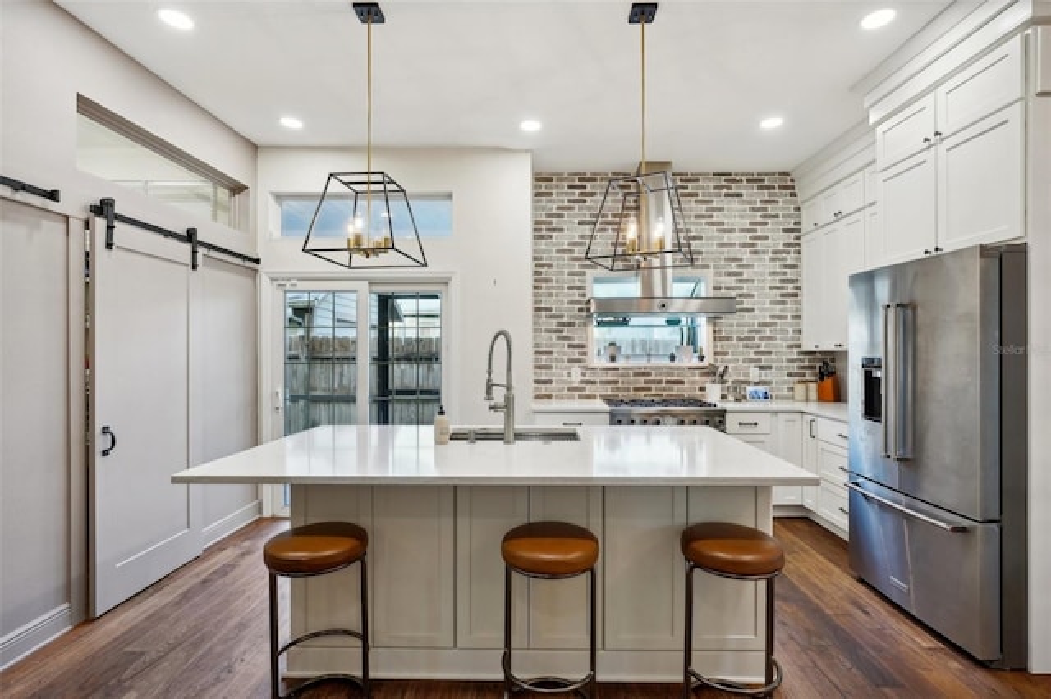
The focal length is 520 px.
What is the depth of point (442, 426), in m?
2.482
